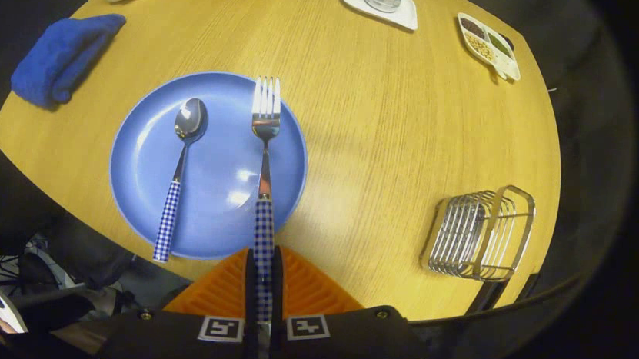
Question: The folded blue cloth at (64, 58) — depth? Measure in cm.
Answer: 16.3 cm

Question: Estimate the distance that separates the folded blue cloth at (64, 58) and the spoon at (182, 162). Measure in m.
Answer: 0.265 m

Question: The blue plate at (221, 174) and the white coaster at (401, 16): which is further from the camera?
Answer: The white coaster

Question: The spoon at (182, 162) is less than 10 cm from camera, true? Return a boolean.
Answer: False

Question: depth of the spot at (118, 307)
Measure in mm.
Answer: 642 mm

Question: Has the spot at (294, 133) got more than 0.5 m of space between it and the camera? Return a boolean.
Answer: False

